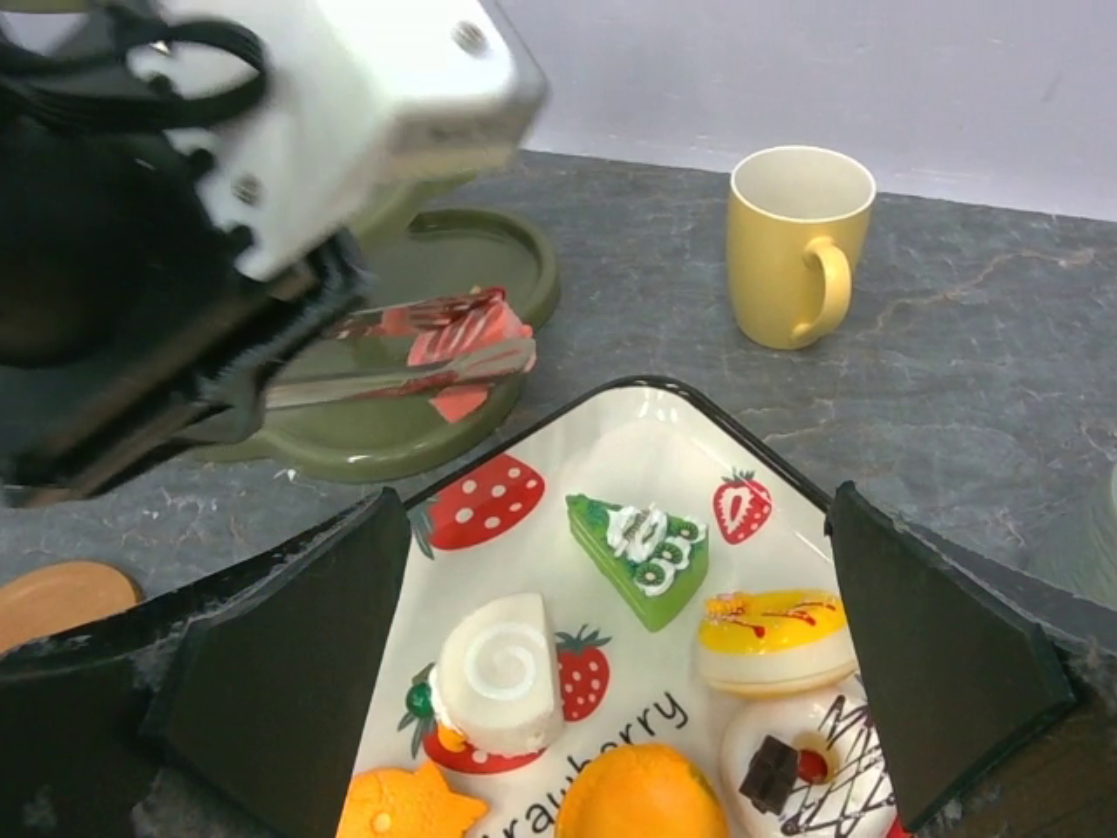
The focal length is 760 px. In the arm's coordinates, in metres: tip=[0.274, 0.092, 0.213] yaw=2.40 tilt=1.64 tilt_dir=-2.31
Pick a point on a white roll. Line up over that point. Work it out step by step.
White roll: at (500, 671)
Spot straight below the gripper: (635, 789)
Error right in the picture ≈ -0.054 m
Error up in the picture ≈ 0.043 m
Picture right, in the arm's axes = (cos(yaw), sin(yaw)) = (cos(2.40), sin(2.40)) = (-0.737, 0.675)
Picture up, in the arm's axes = (-sin(yaw), cos(yaw)) = (-0.675, -0.737)
Move = error right * picture right + error up * picture up = -0.054 * (-0.737, 0.675) + 0.043 * (-0.675, -0.737) = (0.011, -0.068) m
Target = tip + move = (0.274, 0.092) + (0.011, -0.068) = (0.285, 0.024) m
Length of the move = sqrt(0.011^2 + (-0.068)^2) = 0.069 m
Lined up before the move (within 0.02 m)? 0.069 >= 0.02, so no
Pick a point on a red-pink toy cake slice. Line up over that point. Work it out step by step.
Red-pink toy cake slice: at (456, 336)
Spot straight below the gripper: (635, 789)
Error right in the picture ≈ -0.078 m
Error up in the picture ≈ 0.171 m
Picture right, in the arm's axes = (cos(yaw), sin(yaw)) = (cos(2.40), sin(2.40)) = (-0.737, 0.675)
Picture up, in the arm's axes = (-sin(yaw), cos(yaw)) = (-0.675, -0.737)
Move = error right * picture right + error up * picture up = -0.078 * (-0.737, 0.675) + 0.171 * (-0.675, -0.737) = (-0.058, -0.179) m
Target = tip + move = (0.274, 0.092) + (-0.058, -0.179) = (0.216, -0.087) m
Length of the move = sqrt((-0.058)^2 + (-0.179)^2) = 0.188 m
Lined up before the move (within 0.02 m)? 0.188 >= 0.02, so no
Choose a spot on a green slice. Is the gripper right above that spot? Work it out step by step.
Green slice: at (639, 550)
Spot straight below the gripper: (635, 789)
Error right in the picture ≈ 0.003 m
Error up in the picture ≈ 0.098 m
Picture right, in the arm's axes = (cos(yaw), sin(yaw)) = (cos(2.40), sin(2.40)) = (-0.737, 0.675)
Picture up, in the arm's axes = (-sin(yaw), cos(yaw)) = (-0.675, -0.737)
Move = error right * picture right + error up * picture up = 0.003 * (-0.737, 0.675) + 0.098 * (-0.675, -0.737) = (-0.068, -0.070) m
Target = tip + move = (0.274, 0.092) + (-0.068, -0.070) = (0.206, 0.022) m
Length of the move = sqrt((-0.068)^2 + (-0.070)^2) = 0.098 m
Lined up (within 0.02 m)? 0.098 >= 0.02, so no
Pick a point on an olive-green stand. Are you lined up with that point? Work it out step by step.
Olive-green stand: at (412, 428)
Spot straight below the gripper: (635, 789)
Error right in the picture ≈ -0.126 m
Error up in the picture ≈ 0.200 m
Picture right, in the arm's axes = (cos(yaw), sin(yaw)) = (cos(2.40), sin(2.40)) = (-0.737, 0.675)
Picture up, in the arm's axes = (-sin(yaw), cos(yaw)) = (-0.675, -0.737)
Move = error right * picture right + error up * picture up = -0.126 * (-0.737, 0.675) + 0.200 * (-0.675, -0.737) = (-0.042, -0.232) m
Target = tip + move = (0.274, 0.092) + (-0.042, -0.232) = (0.232, -0.140) m
Length of the move = sqrt((-0.042)^2 + (-0.232)^2) = 0.236 m
Lined up (within 0.02 m)? 0.236 >= 0.02, so no
